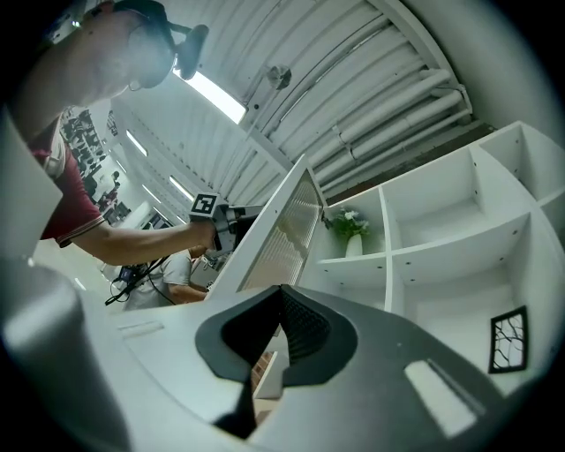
From the viewpoint of this photo, the spot at pixel (197, 274) is 1.83m away.
The camera depth at the spot at pixel (359, 173) is 1.06m.
From the viewpoint of this photo, the spot at pixel (279, 146) is 1.54m away.
